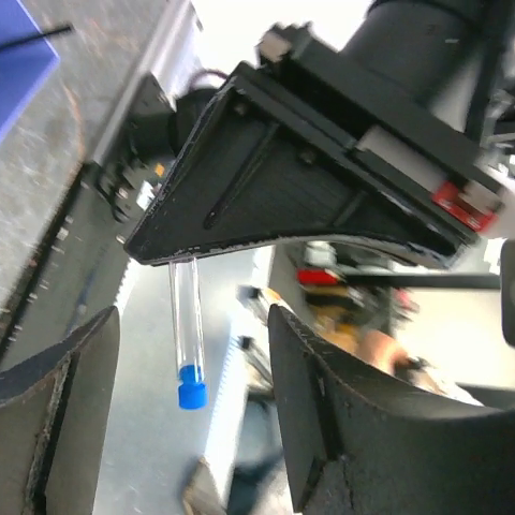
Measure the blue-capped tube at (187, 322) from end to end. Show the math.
Real size ≈ 6.3 cm
Edges: (183, 261), (193, 409)
Size in pixels = sqrt((193 - 183)^2 + (409 - 261)^2) = 148 px
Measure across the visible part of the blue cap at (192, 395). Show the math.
Real size ≈ 1.2 cm
Edges: (178, 395), (206, 395)
Size in pixels = 206 - 178 = 28 px
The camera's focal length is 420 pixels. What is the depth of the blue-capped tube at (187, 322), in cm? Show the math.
Distance = focal length * real size / size in pixels = 420 * 6.3 / 148 = 17.9 cm
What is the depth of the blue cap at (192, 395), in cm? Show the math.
Distance = focal length * real size / size in pixels = 420 * 1.2 / 28 = 18.0 cm
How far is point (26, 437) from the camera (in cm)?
6.7
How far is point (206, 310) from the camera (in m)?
0.729
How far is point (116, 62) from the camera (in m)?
0.513
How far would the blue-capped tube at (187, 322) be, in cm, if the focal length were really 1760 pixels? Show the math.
Distance = focal length * real size / size in pixels = 1760 * 6.3 / 148 = 74.9 cm
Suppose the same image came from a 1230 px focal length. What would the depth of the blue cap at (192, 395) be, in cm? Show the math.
Distance = focal length * real size / size in pixels = 1230 * 1.2 / 28 = 52.7 cm
